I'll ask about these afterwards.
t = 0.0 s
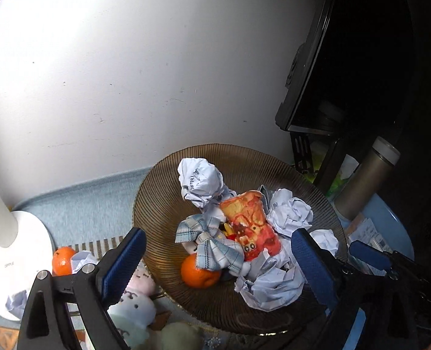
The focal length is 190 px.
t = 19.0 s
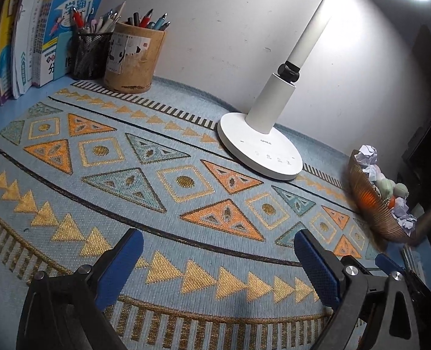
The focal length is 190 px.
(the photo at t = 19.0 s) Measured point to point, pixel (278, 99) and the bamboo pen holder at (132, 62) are 242 mm apart.
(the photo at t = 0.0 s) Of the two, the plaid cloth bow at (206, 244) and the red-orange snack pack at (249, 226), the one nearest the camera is the plaid cloth bow.
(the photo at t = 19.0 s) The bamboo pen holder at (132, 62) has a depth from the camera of 238 mm.
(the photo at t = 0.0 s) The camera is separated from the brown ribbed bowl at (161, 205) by 220 mm.
